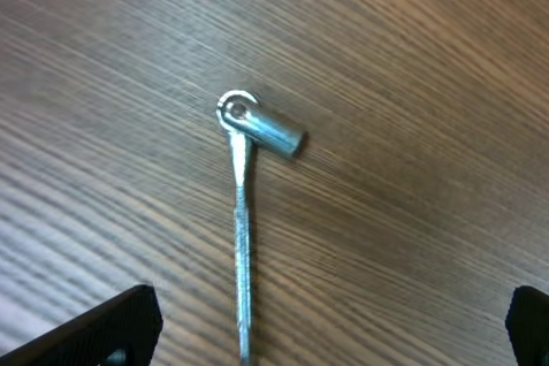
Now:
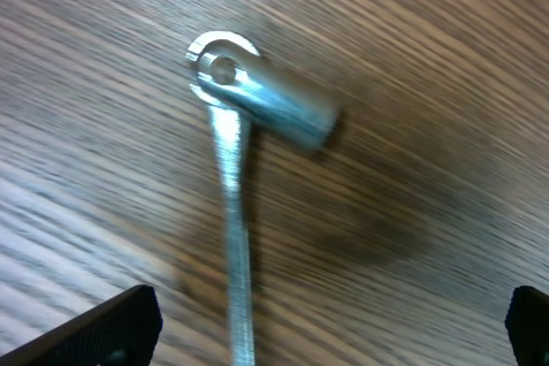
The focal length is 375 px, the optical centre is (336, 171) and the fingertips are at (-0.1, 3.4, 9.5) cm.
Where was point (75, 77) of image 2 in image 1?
[147, 116]
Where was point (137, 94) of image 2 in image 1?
[183, 127]
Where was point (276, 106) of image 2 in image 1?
[268, 131]
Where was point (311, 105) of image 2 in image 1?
[287, 130]
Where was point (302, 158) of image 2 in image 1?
[283, 166]
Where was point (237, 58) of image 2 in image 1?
[246, 104]
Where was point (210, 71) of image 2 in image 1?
[230, 112]
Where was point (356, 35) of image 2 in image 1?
[318, 92]
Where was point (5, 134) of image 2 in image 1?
[101, 151]
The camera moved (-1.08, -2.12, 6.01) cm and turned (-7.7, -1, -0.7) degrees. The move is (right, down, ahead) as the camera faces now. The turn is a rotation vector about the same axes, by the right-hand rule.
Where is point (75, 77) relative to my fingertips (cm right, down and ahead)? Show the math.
In image 1: (147, 116)
Lens distortion: small
Without the rotation = (147, 116) rotated by (7.7, 1, 0.7) degrees = (151, 62)
Shift in x = 151 − 75 = 76 px
Pixels from centre = 151 − 336 = -185 px
Depth = (focal length × move right − pixels from centre × move ahead) ÷ shift = (375 × (-1.08) − (-185) × 6.01) ÷ 76 = (-405 − (-1111.85)) ÷ 76 = 706.85 ÷ 76 = 9.3 cm
Right of the camera = (x − centre x) × depth ÷ focal length = (75 − 336) × 9.3 ÷ 375 = -6.5 cm
Down from the camera = (y − centre y) × depth ÷ focal length = (77 − 171) × 9.3 ÷ 375 = -2.3 cm
From the fingertips = (right, down, depth) − fingertips = (-6.5, -2.3, 9.3) − (-0.1, 3.4, 9.5) = (-6.4, -5.7, -0.2) cm
If I closed now, would that point be between the fingertips? no
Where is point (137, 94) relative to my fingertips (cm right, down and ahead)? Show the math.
In image 1: (183, 127)
Lens distortion: small
Without the rotation = (183, 127) rotated by (7.7, 1, 0.7) degrees = (188, 73)
Shift in x = 188 − 137 = 51 px
Pixels from centre = 188 − 336 = -148 px
Depth = (focal length × move right − pixels from centre × move ahead) ÷ shift = (375 × (-1.08) − (-148) × 6.01) ÷ 51 = (-405 − (-889.48)) ÷ 51 = 484.48 ÷ 51 = 9.5 cm
Right of the camera = (x − centre x) × depth ÷ focal length = (137 − 336) × 9.5 ÷ 375 = -5.0 cm
Down from the camera = (y − centre y) × depth ÷ focal length = (94 − 171) × 9.5 ÷ 375 = -2.0 cm
From the fingertips = (right, down, depth) − fingertips = (-5.0, -2.0, 9.5) − (-0.1, 3.4, 9.5) = (-4.9, -5.4, 0.0) cm
If I closed now, would that point be between the fingertips? no
